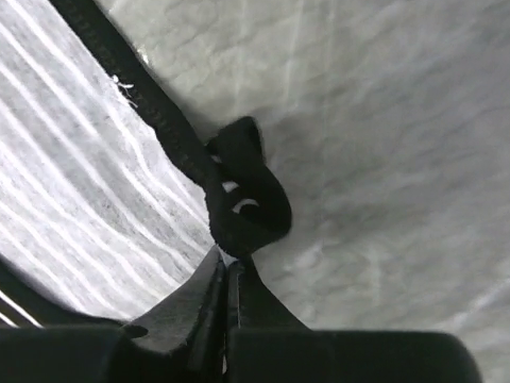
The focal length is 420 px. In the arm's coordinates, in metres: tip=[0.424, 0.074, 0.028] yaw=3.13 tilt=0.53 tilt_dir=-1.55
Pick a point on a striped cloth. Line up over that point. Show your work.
Striped cloth: at (32, 136)
Going straight down, the gripper lands at: (233, 237)
Error right in the picture ≈ -0.071 m
Error up in the picture ≈ 0.041 m
Picture right, in the arm's axes = (cos(yaw), sin(yaw)) = (cos(3.13), sin(3.13)) = (-1.000, 0.012)
Picture up, in the arm's axes = (-sin(yaw), cos(yaw)) = (-0.012, -1.000)
Move = error right × picture right + error up × picture up = -0.071 × (-1.000, 0.012) + 0.041 × (-0.012, -1.000) = (0.071, -0.042) m
New position = tip + move = (0.424, 0.074) + (0.071, -0.042) = (0.495, 0.032) m
Distance to move = √(0.071² + (-0.042)²) = 0.082 m
Lined up before the move (within 0.02 m)? 0.082 ≥ 0.02, so no
